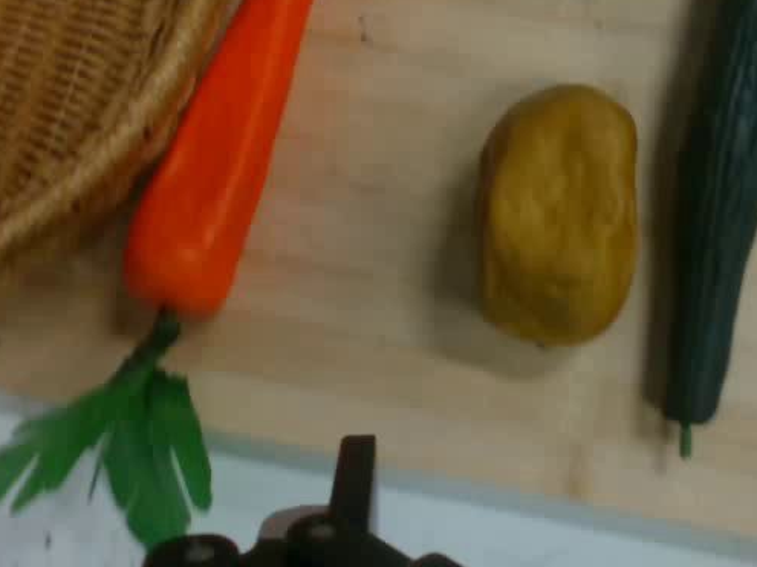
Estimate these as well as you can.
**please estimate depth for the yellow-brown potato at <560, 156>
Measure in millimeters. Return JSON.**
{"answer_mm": 313}

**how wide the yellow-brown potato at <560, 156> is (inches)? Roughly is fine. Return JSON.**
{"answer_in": 2}

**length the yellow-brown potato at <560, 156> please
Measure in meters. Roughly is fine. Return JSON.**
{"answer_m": 0.09}

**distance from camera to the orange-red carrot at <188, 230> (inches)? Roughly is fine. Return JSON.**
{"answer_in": 13}

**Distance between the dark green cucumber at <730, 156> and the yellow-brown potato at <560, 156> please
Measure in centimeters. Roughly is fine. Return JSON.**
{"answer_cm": 6}

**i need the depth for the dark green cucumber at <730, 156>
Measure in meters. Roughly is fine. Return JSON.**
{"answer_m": 0.33}

